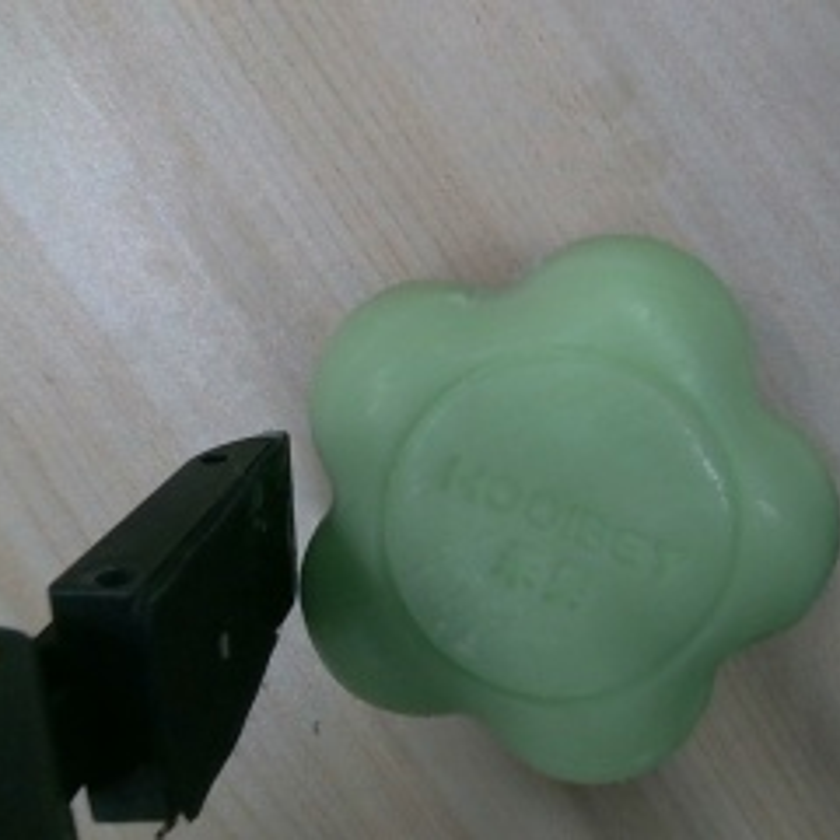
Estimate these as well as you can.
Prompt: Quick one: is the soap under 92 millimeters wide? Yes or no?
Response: yes

